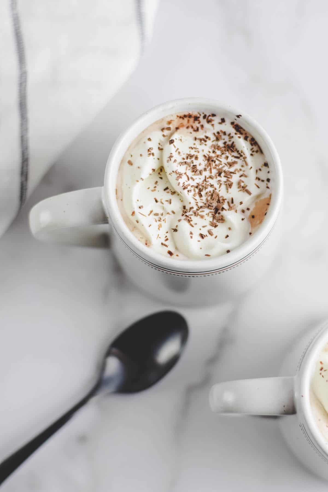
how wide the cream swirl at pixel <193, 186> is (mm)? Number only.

70

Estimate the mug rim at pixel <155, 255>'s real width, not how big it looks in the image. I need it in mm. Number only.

83

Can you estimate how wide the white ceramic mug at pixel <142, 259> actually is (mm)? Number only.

96

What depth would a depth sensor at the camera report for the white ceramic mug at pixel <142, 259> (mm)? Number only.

372

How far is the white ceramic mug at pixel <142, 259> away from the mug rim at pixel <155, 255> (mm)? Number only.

13

